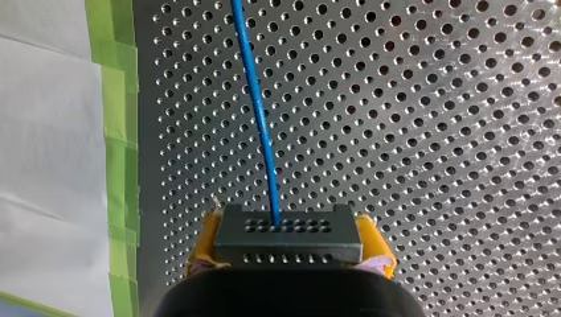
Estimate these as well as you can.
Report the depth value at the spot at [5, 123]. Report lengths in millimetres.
489
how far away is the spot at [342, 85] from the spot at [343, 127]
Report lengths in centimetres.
4.1
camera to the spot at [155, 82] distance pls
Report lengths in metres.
0.400
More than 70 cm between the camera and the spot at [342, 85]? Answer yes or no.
No
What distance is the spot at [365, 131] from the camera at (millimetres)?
375
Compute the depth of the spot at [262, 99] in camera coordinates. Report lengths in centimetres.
38.0
